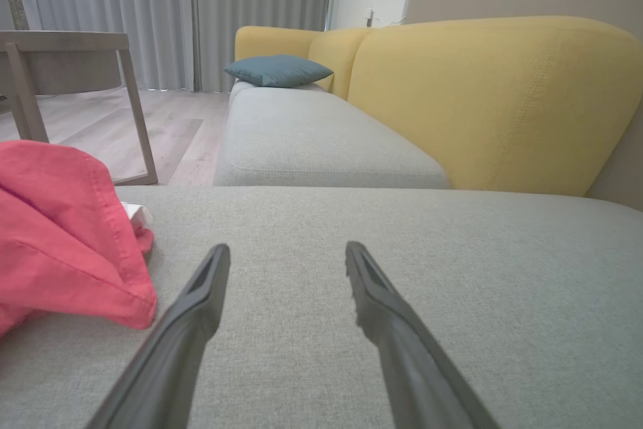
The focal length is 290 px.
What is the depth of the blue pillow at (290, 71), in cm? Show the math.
Real size ≈ 63.9 cm
Opposite edges: (224, 71), (331, 71)
Size in the image = 331 - 224 = 107 px
Distance = focal length × real size / size in the image = 290 × 63.9 / 107 = 173.2 cm
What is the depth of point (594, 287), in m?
0.29
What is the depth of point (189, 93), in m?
3.32
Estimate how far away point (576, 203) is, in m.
0.50
